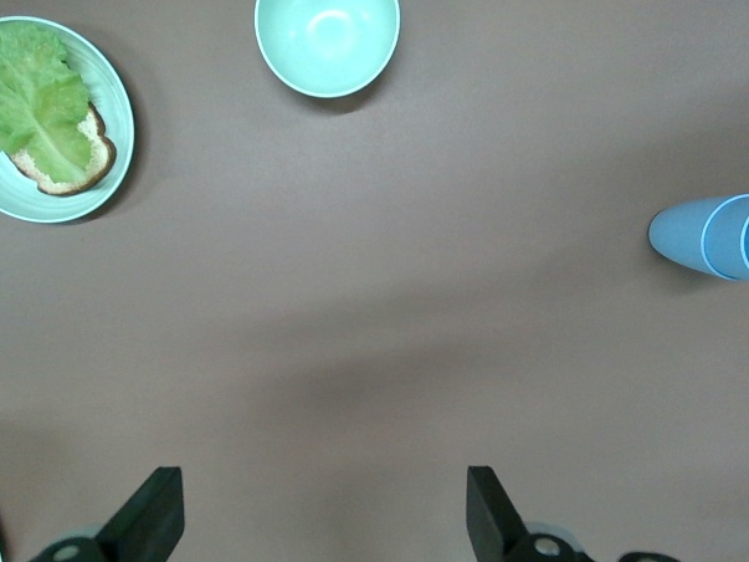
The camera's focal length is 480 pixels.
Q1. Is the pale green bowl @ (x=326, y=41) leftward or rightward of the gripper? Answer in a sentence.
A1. The pale green bowl @ (x=326, y=41) is positioned to the gripper's left.

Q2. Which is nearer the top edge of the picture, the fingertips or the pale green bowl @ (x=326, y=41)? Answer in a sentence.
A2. The pale green bowl @ (x=326, y=41) is closer to the top edge than the fingertips.

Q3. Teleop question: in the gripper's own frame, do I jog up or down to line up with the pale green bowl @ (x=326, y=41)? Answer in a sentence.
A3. To aim directly at the pale green bowl @ (x=326, y=41), the end effector must shift, in its own frame, up.

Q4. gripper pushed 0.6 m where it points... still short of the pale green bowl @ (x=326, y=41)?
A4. nope

